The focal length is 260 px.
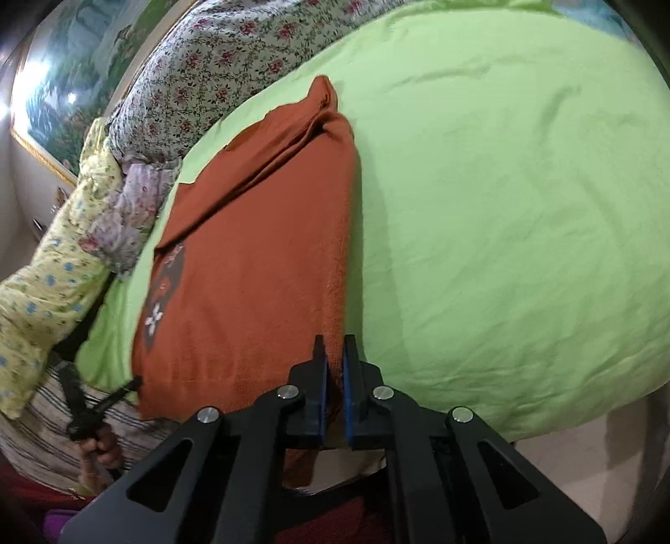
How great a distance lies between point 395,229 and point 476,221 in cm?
5.0

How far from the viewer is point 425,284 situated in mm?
130

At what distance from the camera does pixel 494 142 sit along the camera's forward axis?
0.437 ft

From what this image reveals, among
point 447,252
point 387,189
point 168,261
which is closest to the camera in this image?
point 447,252

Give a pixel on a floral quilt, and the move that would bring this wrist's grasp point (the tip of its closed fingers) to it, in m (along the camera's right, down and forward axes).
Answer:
(218, 67), offset (-0.297, -0.571, 0.328)

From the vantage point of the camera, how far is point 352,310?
0.488ft

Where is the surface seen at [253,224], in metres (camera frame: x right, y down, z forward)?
(-0.083, -0.052, 0.258)

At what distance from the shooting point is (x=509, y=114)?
0.435ft

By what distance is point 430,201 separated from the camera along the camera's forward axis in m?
0.15

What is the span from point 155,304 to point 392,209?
37.4 centimetres

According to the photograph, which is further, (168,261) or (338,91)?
(168,261)

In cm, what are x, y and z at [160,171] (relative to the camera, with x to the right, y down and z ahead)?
(-57.2, -34.4, 67.1)

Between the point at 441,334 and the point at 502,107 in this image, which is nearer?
the point at 441,334

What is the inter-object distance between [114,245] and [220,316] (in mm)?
692

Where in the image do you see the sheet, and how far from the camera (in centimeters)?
(503, 209), 11.5 centimeters

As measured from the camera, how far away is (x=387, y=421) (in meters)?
0.07

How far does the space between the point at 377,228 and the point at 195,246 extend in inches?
11.26

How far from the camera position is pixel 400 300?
0.14 meters

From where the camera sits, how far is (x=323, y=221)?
0.19 meters

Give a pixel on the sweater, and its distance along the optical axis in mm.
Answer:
(251, 272), 214 mm
